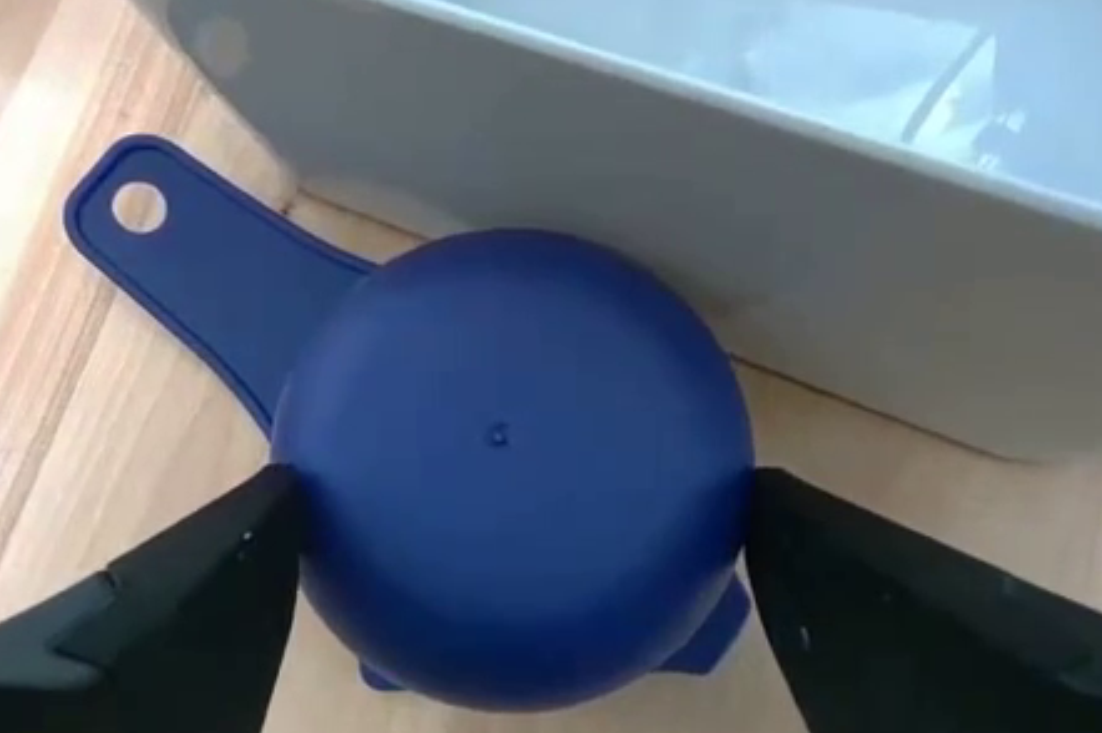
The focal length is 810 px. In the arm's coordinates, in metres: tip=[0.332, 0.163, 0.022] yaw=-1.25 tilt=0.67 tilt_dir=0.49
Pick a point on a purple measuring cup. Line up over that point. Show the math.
Purple measuring cup: at (507, 472)
Where the gripper would land: (536, 514)
Gap right in the picture ~ -0.003 m
Gap up in the picture ~ 0.003 m
Picture right, in the arm's axes = (cos(yaw), sin(yaw)) = (cos(-1.25), sin(-1.25)) = (0.315, -0.949)
Picture up, in the arm's axes = (-sin(yaw), cos(yaw)) = (0.949, 0.315)
Move = gap right * picture right + gap up * picture up = -0.003 * (0.315, -0.949) + 0.003 * (0.949, 0.315) = (0.002, 0.004) m
New position = tip + move = (0.332, 0.163) + (0.002, 0.004) = (0.334, 0.167) m
Length of the move = sqrt(0.002**2 + 0.004**2) = 0.004 m
Lined up before moving (within 0.02 m)? 0.004 < 0.02, so yes
